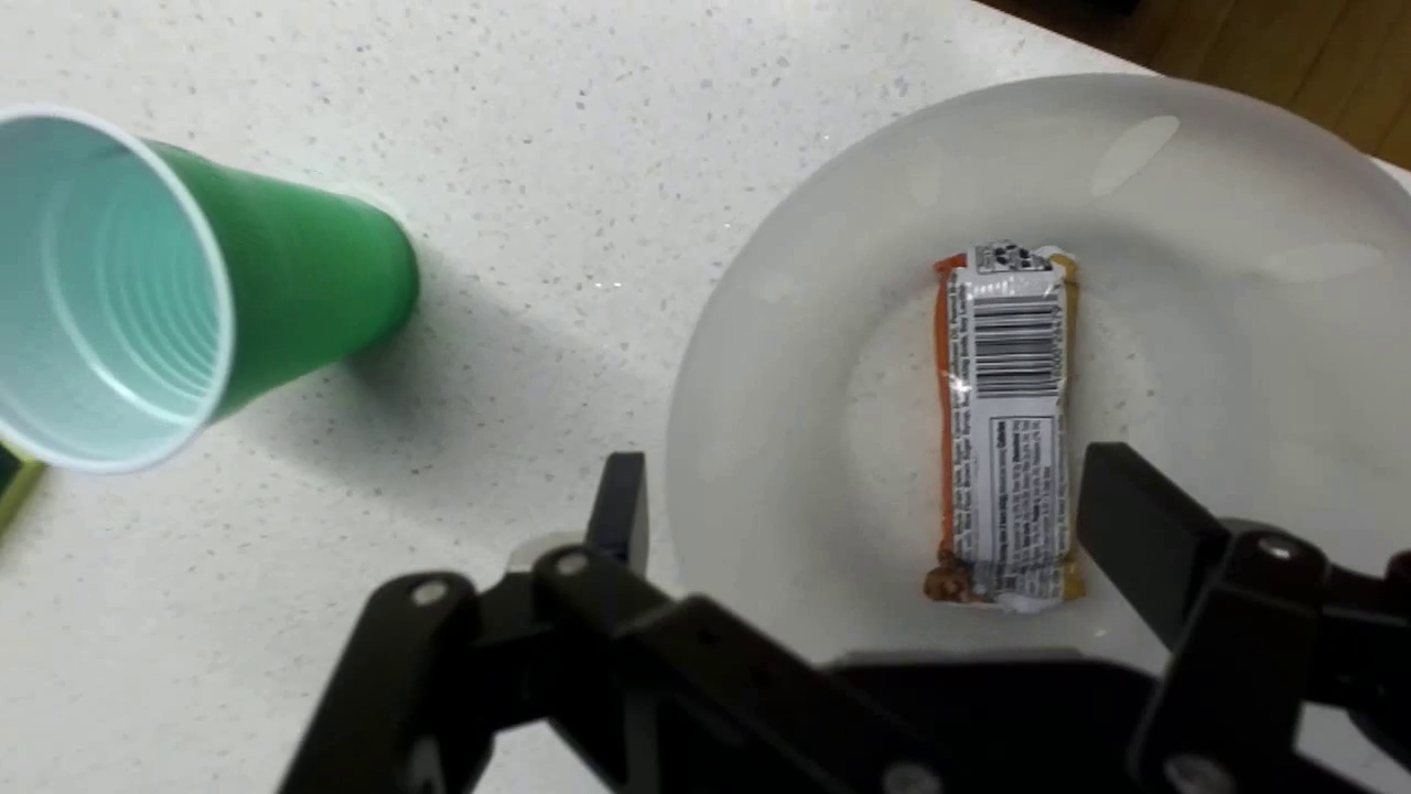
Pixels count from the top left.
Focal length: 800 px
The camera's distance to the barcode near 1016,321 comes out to 25.8 cm.
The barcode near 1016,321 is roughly 2.7 cm across.
